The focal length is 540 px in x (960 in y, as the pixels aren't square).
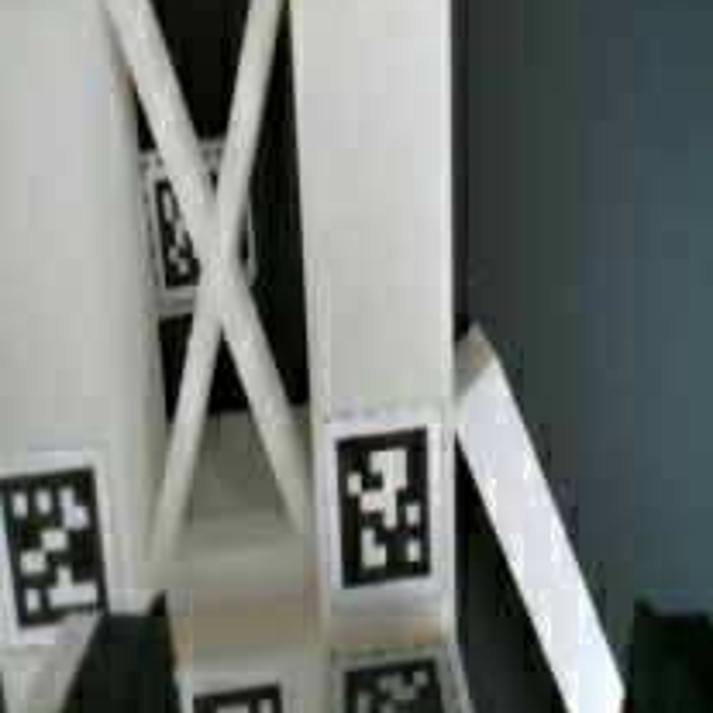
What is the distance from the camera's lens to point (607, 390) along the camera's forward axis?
22.3 centimetres

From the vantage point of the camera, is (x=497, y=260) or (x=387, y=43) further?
(x=497, y=260)

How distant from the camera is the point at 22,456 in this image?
114mm

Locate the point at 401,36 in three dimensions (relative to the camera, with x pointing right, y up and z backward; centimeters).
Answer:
(0.8, 3.4, -10.3)

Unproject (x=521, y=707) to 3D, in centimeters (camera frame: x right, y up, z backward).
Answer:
(7.4, -8.8, -24.2)

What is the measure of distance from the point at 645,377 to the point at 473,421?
0.085 m

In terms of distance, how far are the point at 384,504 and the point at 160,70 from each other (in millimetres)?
69

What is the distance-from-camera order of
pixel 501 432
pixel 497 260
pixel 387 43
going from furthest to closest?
pixel 497 260 → pixel 501 432 → pixel 387 43

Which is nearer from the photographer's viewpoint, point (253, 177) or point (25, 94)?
point (25, 94)

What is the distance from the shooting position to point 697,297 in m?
0.219

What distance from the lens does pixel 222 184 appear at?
11.7 centimetres

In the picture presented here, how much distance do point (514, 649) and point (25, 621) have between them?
0.189 meters

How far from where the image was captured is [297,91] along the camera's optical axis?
0.341ft

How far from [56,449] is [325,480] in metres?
0.056

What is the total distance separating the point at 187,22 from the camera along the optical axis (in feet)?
0.644

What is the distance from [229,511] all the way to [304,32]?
0.071m

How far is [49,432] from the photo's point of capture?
113 millimetres

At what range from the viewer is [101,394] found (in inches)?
4.43

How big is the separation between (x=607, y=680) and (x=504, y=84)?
5.22 inches

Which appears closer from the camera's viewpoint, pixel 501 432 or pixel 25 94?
pixel 25 94

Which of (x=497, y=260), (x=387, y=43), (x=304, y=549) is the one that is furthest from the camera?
(x=497, y=260)

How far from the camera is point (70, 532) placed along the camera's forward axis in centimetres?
11.7

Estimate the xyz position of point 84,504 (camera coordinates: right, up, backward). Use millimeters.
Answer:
(-57, -18, -116)
